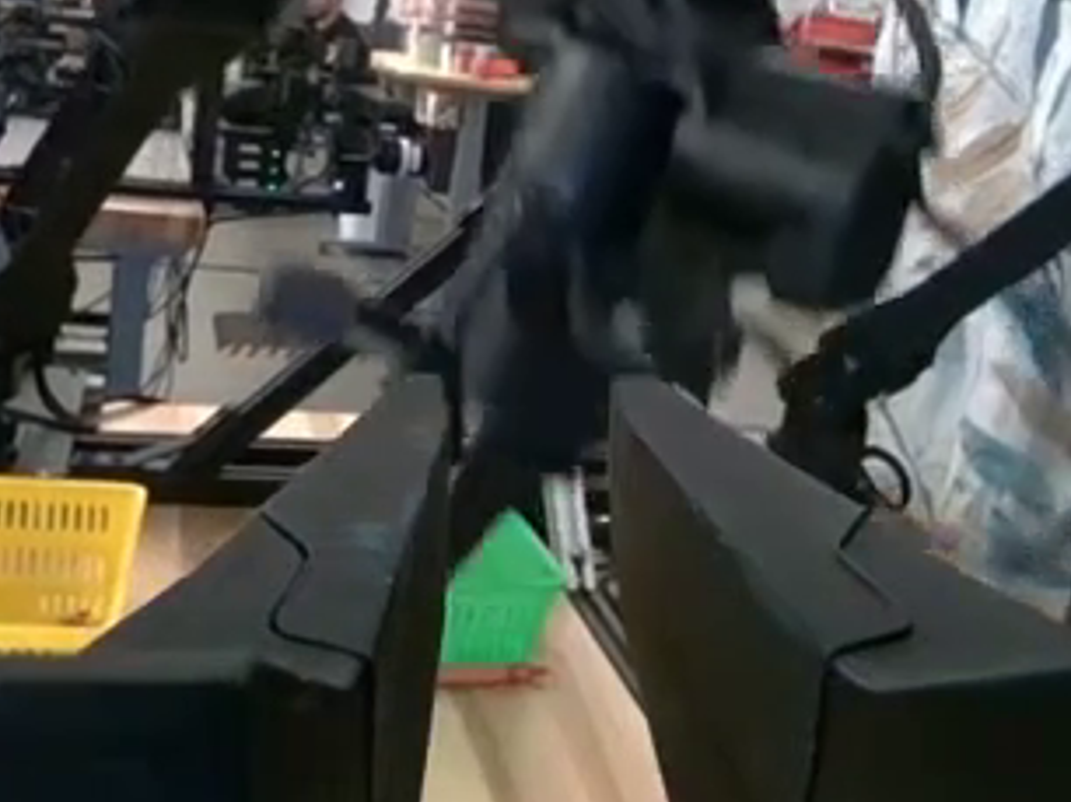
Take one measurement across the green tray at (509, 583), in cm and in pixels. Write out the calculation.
Real size ≈ 8.1 cm
Opposite edges: (472, 668), (531, 530)
Size in pixels = √((531 - 472)² + (668 - 530)²) = 150 px
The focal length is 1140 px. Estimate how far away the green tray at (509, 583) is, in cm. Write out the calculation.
Depth = focal length · real size / size in pixels = 1140 · 8.1 / 150 = 61.6 cm
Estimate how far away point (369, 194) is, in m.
2.003
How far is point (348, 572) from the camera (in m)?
0.066
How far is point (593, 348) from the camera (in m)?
0.354
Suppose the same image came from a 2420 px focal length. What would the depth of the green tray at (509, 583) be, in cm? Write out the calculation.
Depth = focal length · real size / size in pixels = 2420 · 8.1 / 150 = 130.7 cm
